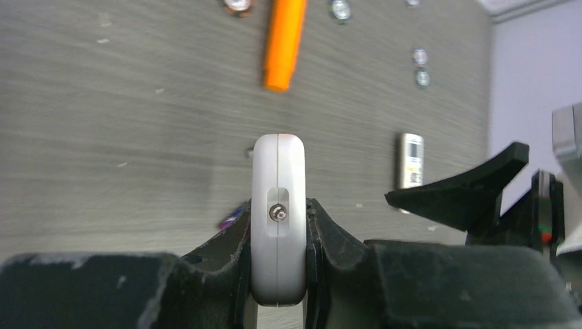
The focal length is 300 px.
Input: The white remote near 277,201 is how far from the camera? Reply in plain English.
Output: Measured from the camera, the white remote near 277,201 is 89mm away.
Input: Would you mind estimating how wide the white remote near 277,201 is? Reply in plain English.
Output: The width across the white remote near 277,201 works out to 16mm.
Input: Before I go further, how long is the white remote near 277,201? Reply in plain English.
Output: The object referred to as the white remote near 277,201 is roughly 52mm long.
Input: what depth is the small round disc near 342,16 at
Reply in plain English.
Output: The camera is separated from the small round disc near 342,16 by 419mm.
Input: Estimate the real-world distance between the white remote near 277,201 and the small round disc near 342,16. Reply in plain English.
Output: The actual distance between the white remote near 277,201 and the small round disc near 342,16 is close to 406mm.
